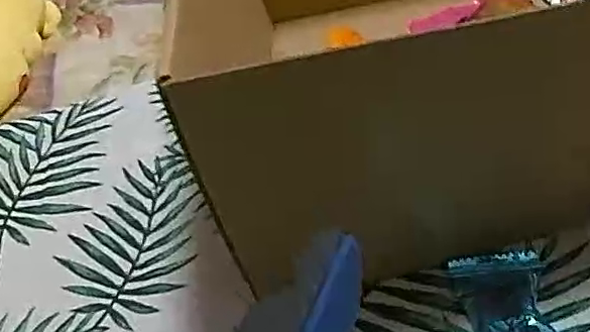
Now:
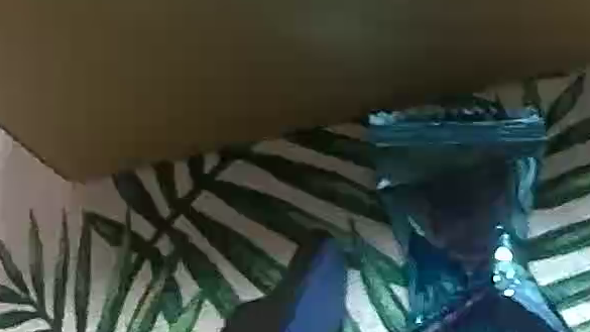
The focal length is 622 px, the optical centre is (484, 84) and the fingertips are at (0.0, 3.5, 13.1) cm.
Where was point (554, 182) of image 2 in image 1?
[547, 287]
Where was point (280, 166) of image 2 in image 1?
[399, 291]
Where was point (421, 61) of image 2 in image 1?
[473, 231]
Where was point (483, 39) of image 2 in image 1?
[497, 212]
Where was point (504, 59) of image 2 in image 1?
[512, 223]
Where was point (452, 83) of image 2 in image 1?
[485, 245]
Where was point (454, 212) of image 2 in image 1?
[500, 301]
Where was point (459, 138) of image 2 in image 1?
[496, 270]
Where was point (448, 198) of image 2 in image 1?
[496, 294]
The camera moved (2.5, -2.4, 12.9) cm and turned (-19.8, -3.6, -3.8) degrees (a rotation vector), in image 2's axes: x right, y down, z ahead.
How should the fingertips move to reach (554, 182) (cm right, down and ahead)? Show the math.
In image 1: (547, 287)
Lens distortion: too large to triangulate
Depth by eye ≈ 13.5 cm
Right of the camera = (x − centre x) × depth / focal length = (554 − 484) × 13.5 / 622 = 1.5 cm
Down from the camera = (y − centre y) × depth / focal length = (182 − 84) × 13.5 / 622 = 2.1 cm
From the fingertips = (right, down, depth) − fingertips = (1.5, 2.1, 13.5) − (0.0, 3.5, 13.1) = (1.5, -1.4, 0.4) cm
Between the fingers? maybe
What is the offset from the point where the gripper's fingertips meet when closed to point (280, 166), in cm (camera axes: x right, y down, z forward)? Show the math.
In image 1: (399, 291)
Lens distortion: small
Corrected for the turn = (399, 291) rotated by (19.8, 3.6, 3.8) degrees = (436, 64)
Disparity in x = 436 − 280 = 156 px
Pixels from centre = 436 − 484 = -48 px
Depth = (focal length × move right − pixels from centre × move ahead) / disparity = (622 × 2.5 − (-48) × 12.9) / 156 = (1555 − (-619.2)) / 156 = 2174.2 / 156 = 13.9 cm
Right of the camera ≈ -4.8 cm
Down from the camera ≈ 1.9 cm
From the fingertips = (right, down, depth) − fingertips = (-4.8, 1.9, 13.9) − (0.0, 3.5, 13.1) = (-4.8, -1.6, 0.8) cm
Between the fingers? maybe
